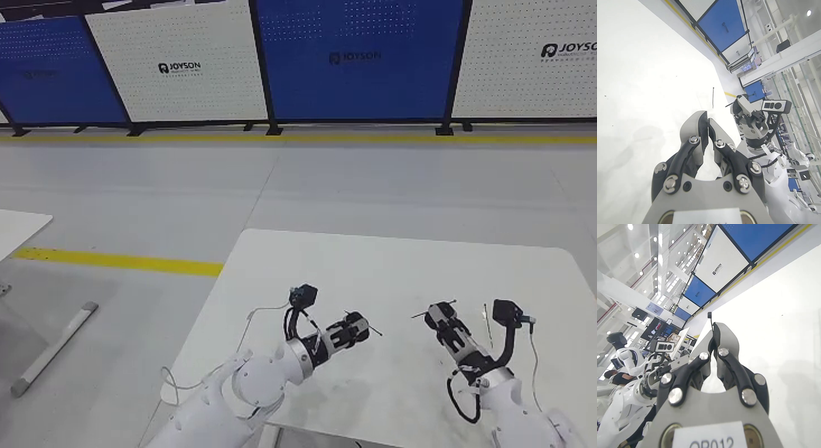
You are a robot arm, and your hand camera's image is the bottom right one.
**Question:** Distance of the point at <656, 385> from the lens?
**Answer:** 9.4in

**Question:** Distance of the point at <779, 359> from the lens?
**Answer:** 7.6in

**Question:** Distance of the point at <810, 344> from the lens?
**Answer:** 6.3in

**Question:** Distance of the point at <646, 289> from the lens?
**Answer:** 217.2in

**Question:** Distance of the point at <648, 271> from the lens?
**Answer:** 203.4in

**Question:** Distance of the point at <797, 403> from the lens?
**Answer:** 5.6in

